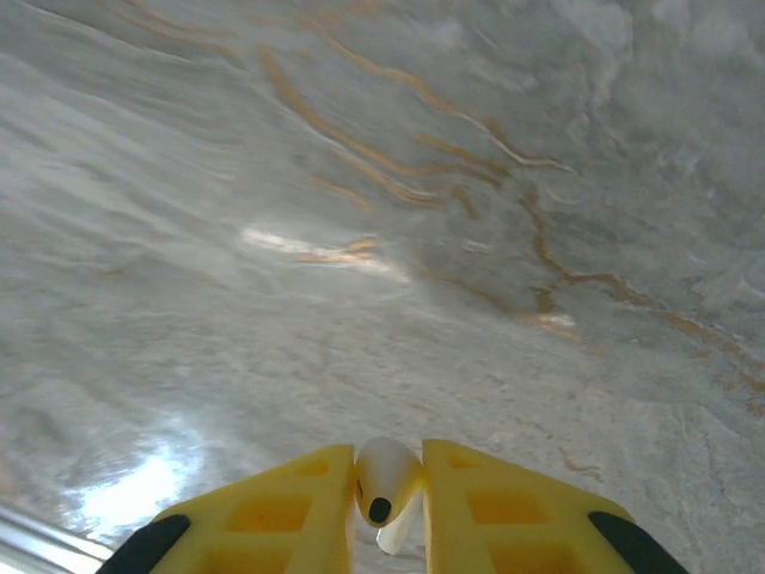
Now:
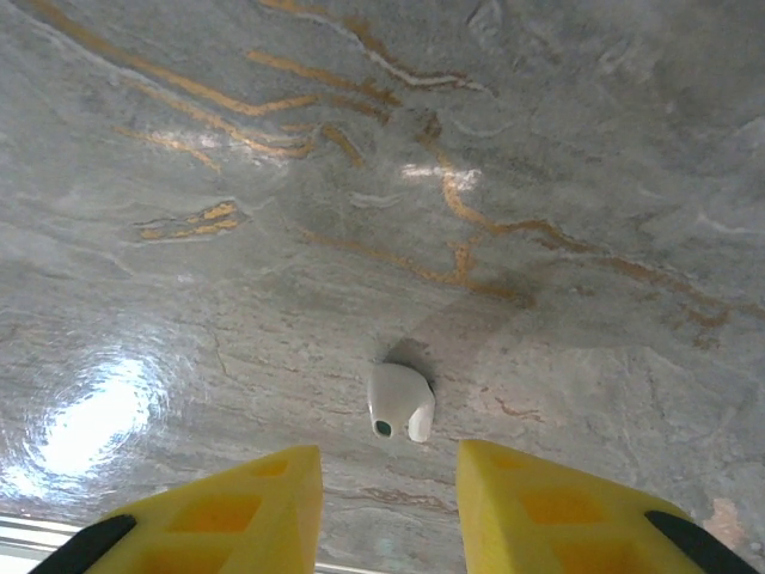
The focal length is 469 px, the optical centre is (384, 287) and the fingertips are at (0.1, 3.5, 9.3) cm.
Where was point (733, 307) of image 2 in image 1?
out of view
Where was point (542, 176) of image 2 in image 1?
[611, 238]
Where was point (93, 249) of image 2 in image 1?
[258, 266]
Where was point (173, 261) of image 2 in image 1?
[314, 282]
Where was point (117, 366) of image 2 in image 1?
[234, 375]
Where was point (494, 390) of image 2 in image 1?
[558, 438]
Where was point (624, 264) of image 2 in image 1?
[679, 320]
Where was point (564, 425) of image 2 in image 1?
[624, 488]
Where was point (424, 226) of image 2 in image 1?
[516, 271]
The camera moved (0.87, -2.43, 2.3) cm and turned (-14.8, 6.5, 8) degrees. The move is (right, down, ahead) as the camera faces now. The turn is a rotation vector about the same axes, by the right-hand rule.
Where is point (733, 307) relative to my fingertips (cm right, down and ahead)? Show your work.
Same point in image 1: out of view, so can't triangulate
Depth ≈ 8.8 cm
Right of the camera = (x - centre x) * depth / focal length = (733 - 384) * 8.8 / 469 = 6.5 cm
Down from the camera = (y - centre y) * depth / focal length = (307 - 287) * 8.8 / 469 = 0.4 cm
From the fingertips = (right, down, depth) - fingertips = (6.5, 0.4, 8.8) - (0.1, 3.5, 9.3) = (6.4, -3.1, -0.5) cm
Between the fingers? no
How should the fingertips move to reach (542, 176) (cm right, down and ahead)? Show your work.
Same point in image 1: (611, 238)
Lens distortion: small
Without the rotation = (611, 238) rotated by (14.8, -6.5, -8) degrees = (544, 86)
Disparity in y = 86 - 176 = -90 px
Pixels from centre = 86 - 287 = -201 px
Depth = (focal length * move down - pixels from centre * move ahead) / disparity = (469 * (-2.43) - (-201) * 2.3) / (-90) = (-1139.67 - (-462.3)) / (-90) = -677.37 / (-90) = 7.5 cm
Right of the camera = (x - centre x) * depth / focal length = (542 - 384) * 7.5 / 469 = 2.5 cm
Down from the camera = (y - centre y) * depth / focal length = (176 - 287) * 7.5 / 469 = -1.8 cm
From the fingertips = (right, down, depth) - fingertips = (2.5, -1.8, 7.5) - (0.1, 3.5, 9.3) = (2.4, -5.3, -1.8) cm
Between the fingers? no
